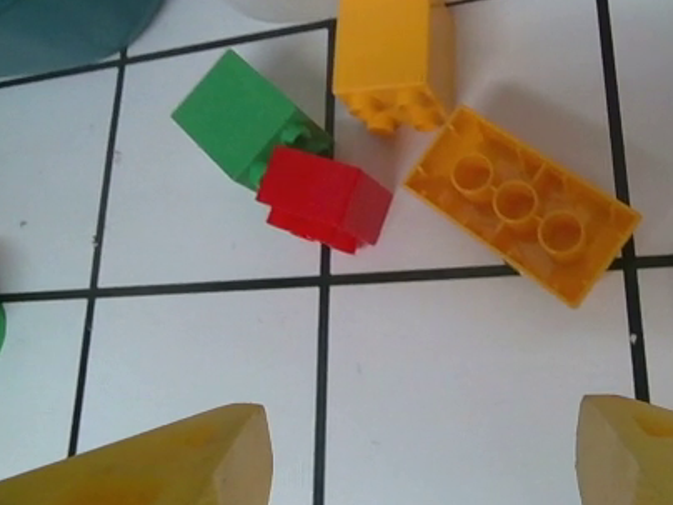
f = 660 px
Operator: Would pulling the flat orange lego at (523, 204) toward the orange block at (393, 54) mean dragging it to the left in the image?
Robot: yes
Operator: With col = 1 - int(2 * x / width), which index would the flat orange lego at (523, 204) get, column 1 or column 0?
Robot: column 0
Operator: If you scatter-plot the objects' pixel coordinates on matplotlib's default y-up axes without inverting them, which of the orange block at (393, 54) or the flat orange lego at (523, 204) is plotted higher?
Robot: the flat orange lego
